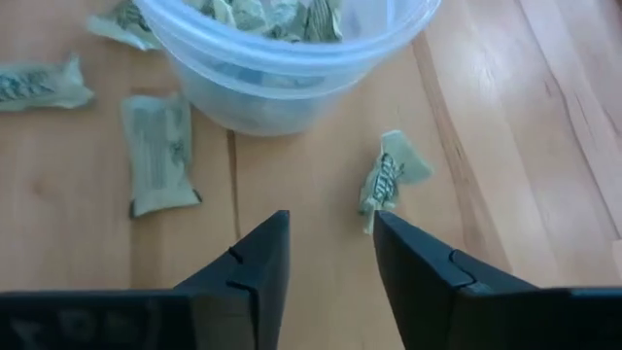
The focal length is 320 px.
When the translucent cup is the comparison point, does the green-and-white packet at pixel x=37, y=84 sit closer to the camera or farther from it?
farther
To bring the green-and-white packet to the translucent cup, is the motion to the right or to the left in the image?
right
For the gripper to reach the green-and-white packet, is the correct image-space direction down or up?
up
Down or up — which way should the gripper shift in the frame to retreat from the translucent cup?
down
